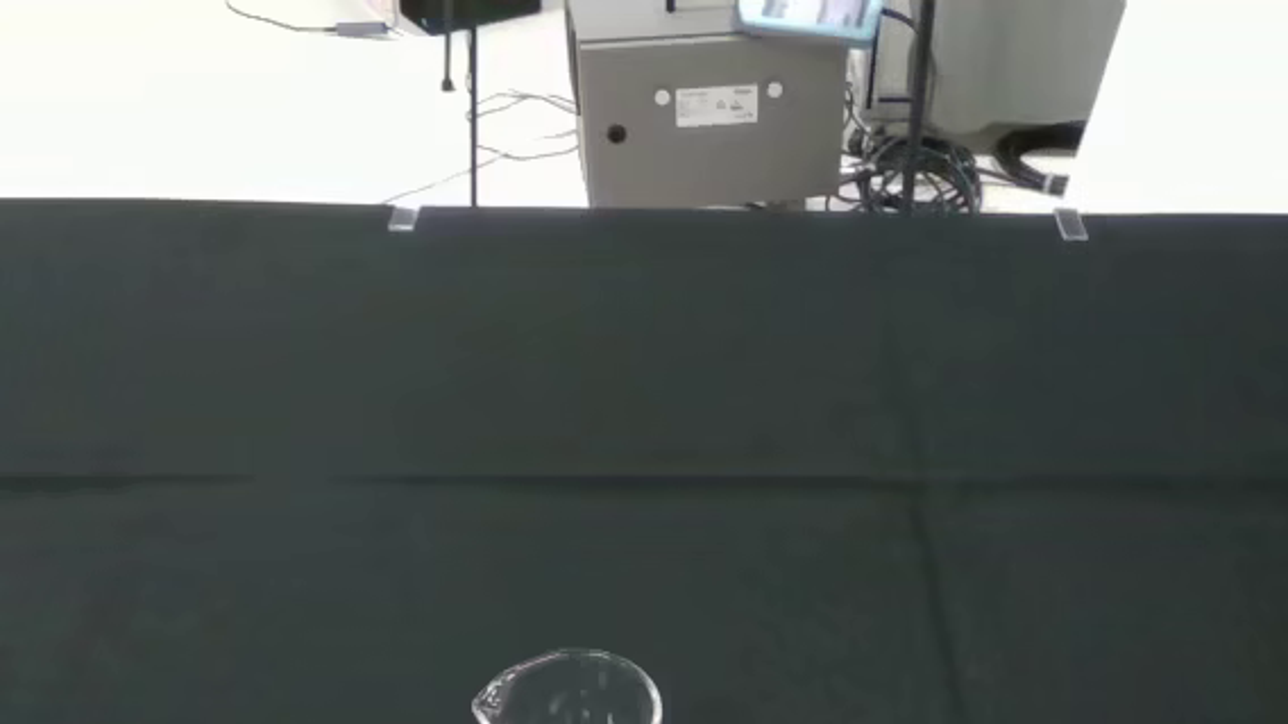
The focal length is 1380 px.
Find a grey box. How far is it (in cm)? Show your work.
Pixel: (658, 153)
Edge pixels: (579, 103), (842, 103)
Size in the image = 842 - 579 = 263 px
Real size ~ 40.2 cm
Distance from the camera = focal length * real size / size in the image = 1380 * 40.2 / 263 = 210.9 cm
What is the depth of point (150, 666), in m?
0.671
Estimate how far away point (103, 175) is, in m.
2.375
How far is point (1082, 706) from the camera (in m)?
0.671
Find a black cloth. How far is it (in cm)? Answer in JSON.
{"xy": [1010, 554], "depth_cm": 75.3}
